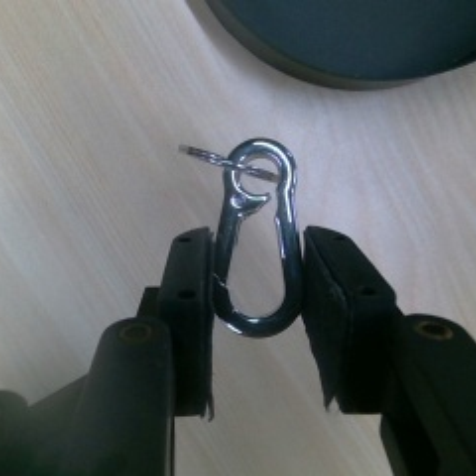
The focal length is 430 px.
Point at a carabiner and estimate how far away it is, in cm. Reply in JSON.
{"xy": [242, 203], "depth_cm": 9.9}
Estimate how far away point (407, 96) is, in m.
0.179
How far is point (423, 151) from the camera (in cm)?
18.3
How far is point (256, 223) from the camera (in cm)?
19.0
